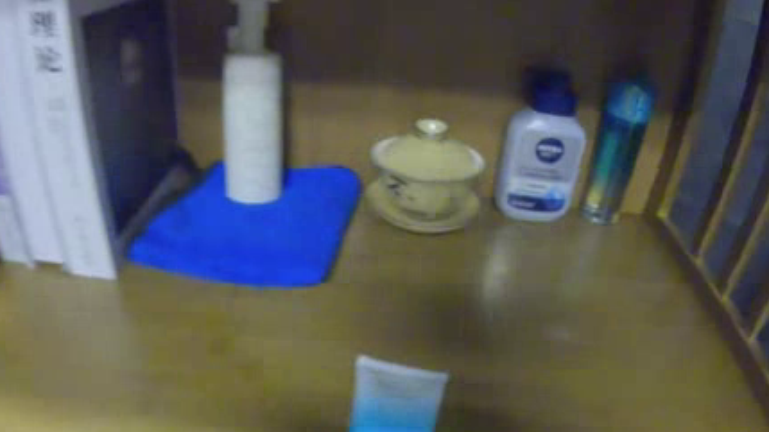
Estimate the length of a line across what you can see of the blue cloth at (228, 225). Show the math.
Actual span: about 14.1 cm
Edge pixels: (147, 225), (346, 225)
Span in pixels = 346 - 147 = 199 px
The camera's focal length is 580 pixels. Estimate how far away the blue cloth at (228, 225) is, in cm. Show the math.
Depth = focal length * actual span / span in pixels = 580 * 14.1 / 199 = 41.1 cm
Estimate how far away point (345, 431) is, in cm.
26.8
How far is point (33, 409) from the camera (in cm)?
27.2
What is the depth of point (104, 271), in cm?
37.8
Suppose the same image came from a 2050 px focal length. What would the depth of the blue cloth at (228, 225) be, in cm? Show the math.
Depth = focal length * actual span / span in pixels = 2050 * 14.1 / 199 = 145.3 cm
